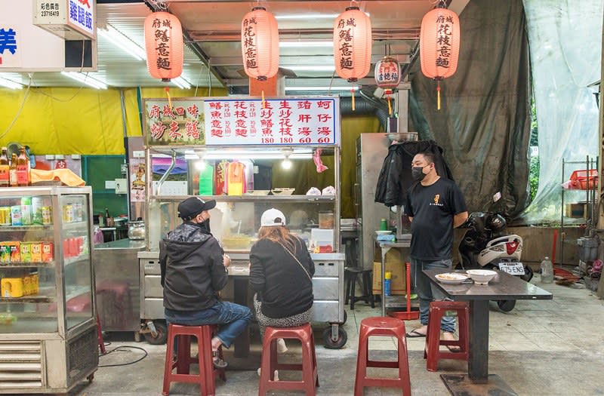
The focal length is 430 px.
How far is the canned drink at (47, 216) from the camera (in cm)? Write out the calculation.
Endpoints: (46, 206), (47, 224)
True span ≈ 16.2 cm
Apparent span = sqrt((47 - 46)^2 + (224 - 206)^2) = 18 px
Depth = focal length * true span / apparent span = 430 * 16.2 / 18 = 387.0 cm
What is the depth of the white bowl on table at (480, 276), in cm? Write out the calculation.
Endpoints: (466, 273), (497, 273)
True span ≈ 26.1 cm
Apparent span = 497 - 466 = 31 px
Depth = focal length * true span / apparent span = 430 * 26.1 / 31 = 362.0 cm
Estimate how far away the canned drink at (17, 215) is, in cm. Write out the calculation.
Endpoints: (16, 205), (17, 225)
True span ≈ 18.2 cm
Apparent span = sqrt((17 - 16)^2 + (225 - 205)^2) = 20 px
Depth = focal length * true span / apparent span = 430 * 18.2 / 20 = 391.3 cm
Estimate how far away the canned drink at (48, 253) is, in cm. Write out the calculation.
Endpoints: (47, 242), (47, 262)
True span ≈ 17.9 cm
Apparent span = 262 - 242 = 20 px
Depth = focal length * true span / apparent span = 430 * 17.9 / 20 = 384.8 cm
